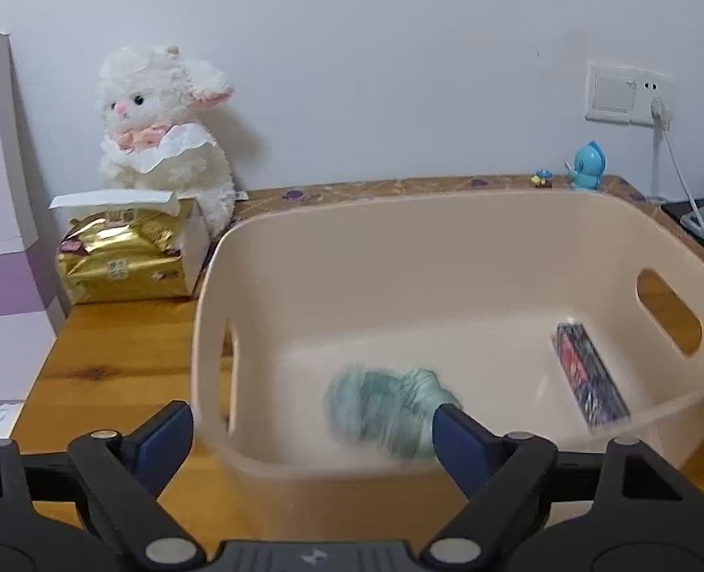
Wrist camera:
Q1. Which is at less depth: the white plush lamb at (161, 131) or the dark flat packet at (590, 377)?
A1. The dark flat packet.

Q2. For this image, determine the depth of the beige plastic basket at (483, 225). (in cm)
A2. 34.0 cm.

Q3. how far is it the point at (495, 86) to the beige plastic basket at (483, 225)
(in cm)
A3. 35.0 cm.

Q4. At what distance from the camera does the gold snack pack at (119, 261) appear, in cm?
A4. 41.7 cm.

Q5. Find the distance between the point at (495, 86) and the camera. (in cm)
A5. 59.2 cm.

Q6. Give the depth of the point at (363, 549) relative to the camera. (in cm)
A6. 6.0 cm.

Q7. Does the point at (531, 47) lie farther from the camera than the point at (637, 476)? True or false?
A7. True.

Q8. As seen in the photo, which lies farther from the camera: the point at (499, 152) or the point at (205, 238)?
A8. The point at (499, 152).

